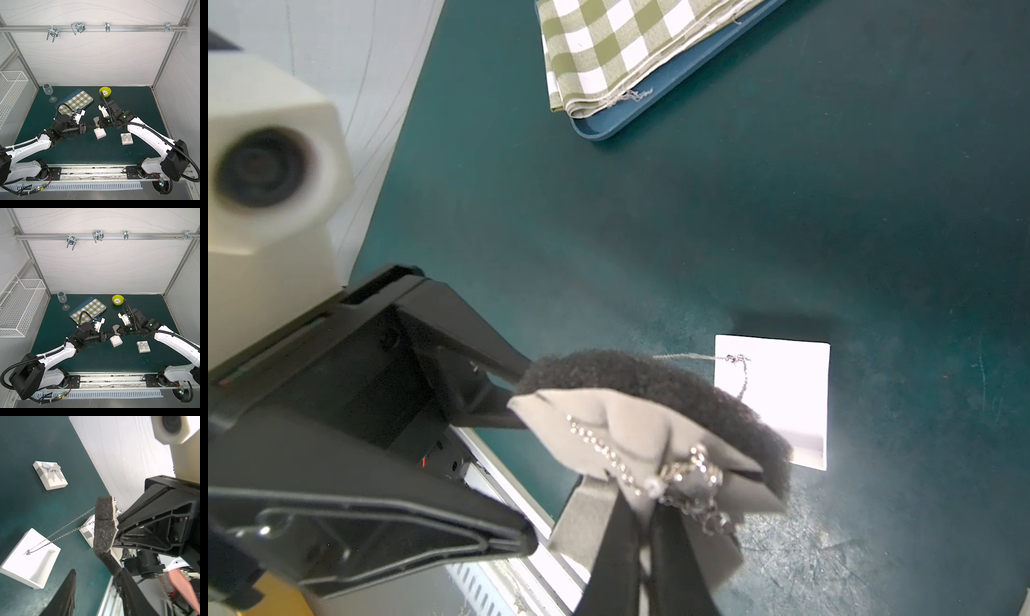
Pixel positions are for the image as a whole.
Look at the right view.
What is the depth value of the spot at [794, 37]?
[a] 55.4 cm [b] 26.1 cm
[b]
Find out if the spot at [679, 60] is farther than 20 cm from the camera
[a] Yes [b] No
[a]
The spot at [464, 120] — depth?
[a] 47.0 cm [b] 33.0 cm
[a]
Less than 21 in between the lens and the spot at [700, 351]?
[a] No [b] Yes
[b]
